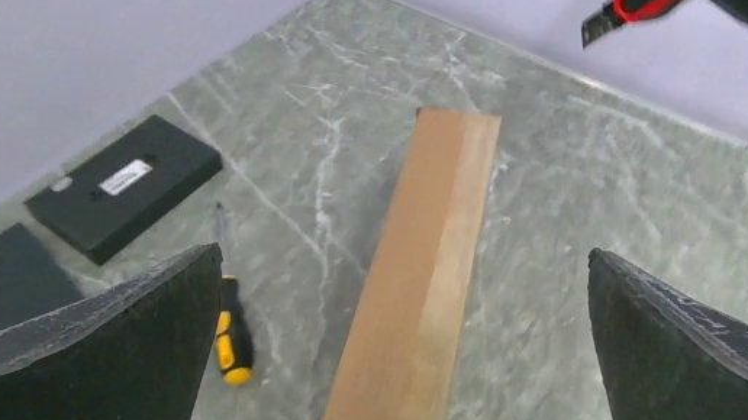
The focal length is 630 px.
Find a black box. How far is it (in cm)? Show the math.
Pixel: (121, 190)
Edges: (60, 236), (187, 135)
Span in the image = sqrt((187 - 60)^2 + (236 - 135)^2) = 162 px
Actual span ≈ 15.7 cm
Depth = focal length * actual span / span in the image = 630 * 15.7 / 162 = 61.1 cm
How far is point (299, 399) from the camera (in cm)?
50.4
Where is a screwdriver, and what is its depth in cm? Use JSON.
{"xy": [237, 348], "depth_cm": 50.1}
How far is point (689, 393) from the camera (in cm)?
9.1
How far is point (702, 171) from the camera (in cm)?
70.4
